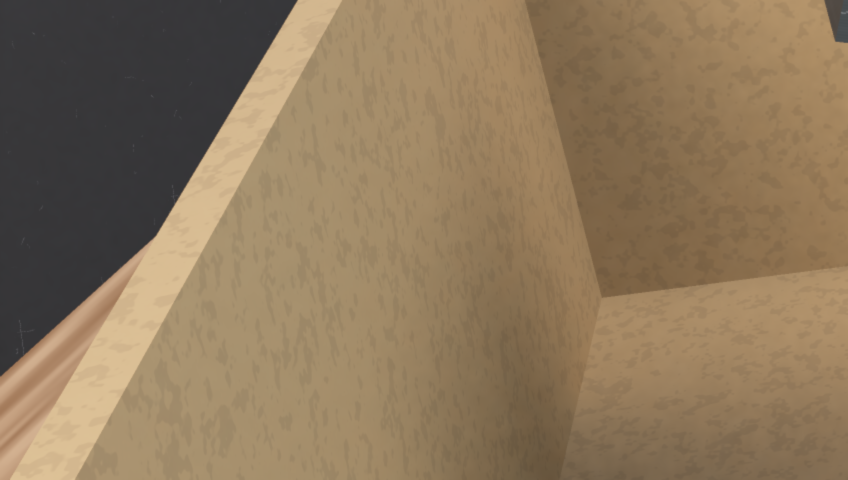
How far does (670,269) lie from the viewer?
1.496ft

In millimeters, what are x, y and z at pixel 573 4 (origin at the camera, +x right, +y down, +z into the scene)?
(30, -47, 430)

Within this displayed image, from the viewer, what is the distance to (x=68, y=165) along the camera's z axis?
992mm

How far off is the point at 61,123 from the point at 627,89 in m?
0.588

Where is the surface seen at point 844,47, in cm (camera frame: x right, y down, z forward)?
(8.3, -3.8, 42.4)

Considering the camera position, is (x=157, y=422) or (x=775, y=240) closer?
(x=157, y=422)

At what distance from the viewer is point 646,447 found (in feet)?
1.339

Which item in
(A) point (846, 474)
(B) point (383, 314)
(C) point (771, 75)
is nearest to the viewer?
(B) point (383, 314)

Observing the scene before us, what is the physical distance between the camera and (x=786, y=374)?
41.8 centimetres

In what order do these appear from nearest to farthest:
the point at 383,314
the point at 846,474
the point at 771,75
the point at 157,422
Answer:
the point at 157,422
the point at 383,314
the point at 846,474
the point at 771,75

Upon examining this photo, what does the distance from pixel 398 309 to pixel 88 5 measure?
2.300 feet

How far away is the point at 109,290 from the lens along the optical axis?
53.7cm

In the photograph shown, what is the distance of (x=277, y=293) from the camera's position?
0.279 m

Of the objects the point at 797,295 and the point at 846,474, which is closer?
the point at 846,474

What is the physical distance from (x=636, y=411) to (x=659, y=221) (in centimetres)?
4.9

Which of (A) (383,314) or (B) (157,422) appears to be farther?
(A) (383,314)

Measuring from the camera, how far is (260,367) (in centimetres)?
27.0

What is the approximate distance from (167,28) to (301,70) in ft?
2.497

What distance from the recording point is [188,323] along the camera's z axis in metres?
0.250

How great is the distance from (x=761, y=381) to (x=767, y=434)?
1.9 centimetres

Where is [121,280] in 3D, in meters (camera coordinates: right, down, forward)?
(-0.076, 0.010, 0.540)

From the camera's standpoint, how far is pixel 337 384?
29.6 centimetres
